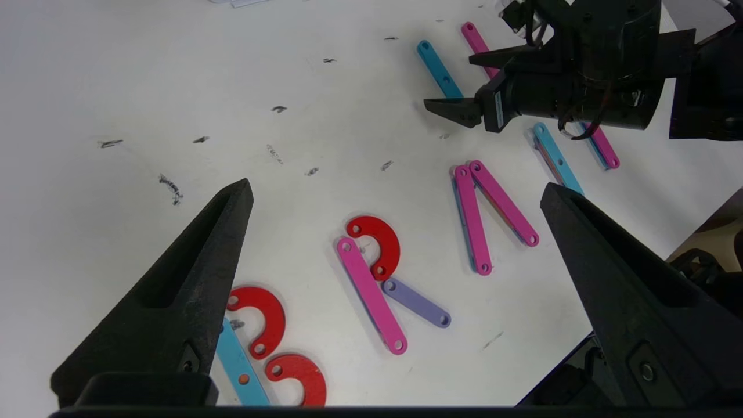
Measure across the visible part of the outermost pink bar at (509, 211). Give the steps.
Actual size ≈ 13.1 cm
Endpoints: (470, 162), (536, 245)
Apparent size = √((536 - 470)² + (245 - 162)²) = 106 px
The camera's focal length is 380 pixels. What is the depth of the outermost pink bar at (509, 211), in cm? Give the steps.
Depth = focal length × actual size / apparent size = 380 × 13.1 / 106 = 47.0 cm
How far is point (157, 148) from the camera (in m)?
0.35
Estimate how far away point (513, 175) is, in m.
0.48
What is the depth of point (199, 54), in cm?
38.9
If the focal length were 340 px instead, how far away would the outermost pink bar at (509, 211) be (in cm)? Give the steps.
Depth = focal length × actual size / apparent size = 340 × 13.1 / 106 = 42.0 cm
